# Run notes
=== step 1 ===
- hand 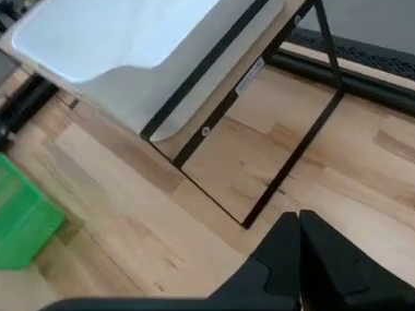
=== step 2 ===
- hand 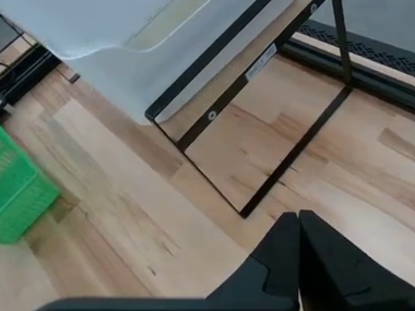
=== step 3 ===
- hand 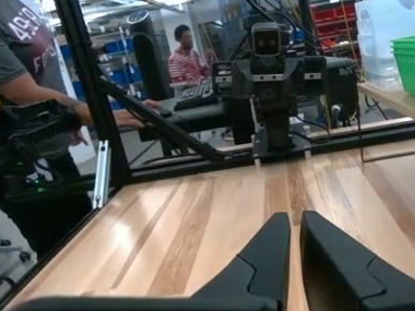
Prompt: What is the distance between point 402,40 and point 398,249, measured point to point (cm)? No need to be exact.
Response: 25 centimetres

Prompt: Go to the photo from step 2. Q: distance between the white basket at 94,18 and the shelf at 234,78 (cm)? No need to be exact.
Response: 10 centimetres

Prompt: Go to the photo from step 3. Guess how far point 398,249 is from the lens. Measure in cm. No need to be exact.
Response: 36 centimetres

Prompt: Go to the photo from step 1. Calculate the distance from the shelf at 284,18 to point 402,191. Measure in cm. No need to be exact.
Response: 20 centimetres

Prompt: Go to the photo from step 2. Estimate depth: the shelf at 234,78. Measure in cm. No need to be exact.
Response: 28 centimetres

